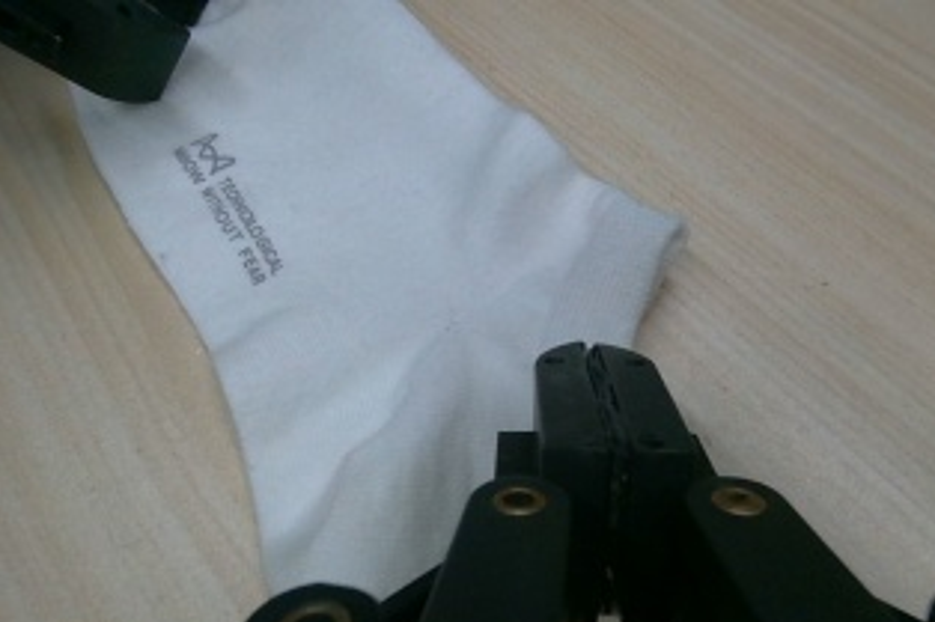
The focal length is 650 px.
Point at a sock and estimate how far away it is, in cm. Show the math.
Location: (382, 299)
Edges: (202, 338), (590, 178)
Size in the image = √((590 - 202)² + (338 - 178)²) = 420 px
True size ≈ 8.5 cm
Depth = focal length × true size / size in the image = 650 × 8.5 / 420 = 13.2 cm
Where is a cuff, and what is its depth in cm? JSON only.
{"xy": [605, 269], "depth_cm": 11.0}
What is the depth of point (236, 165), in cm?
14.5
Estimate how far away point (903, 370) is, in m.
0.12
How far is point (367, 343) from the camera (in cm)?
12.4
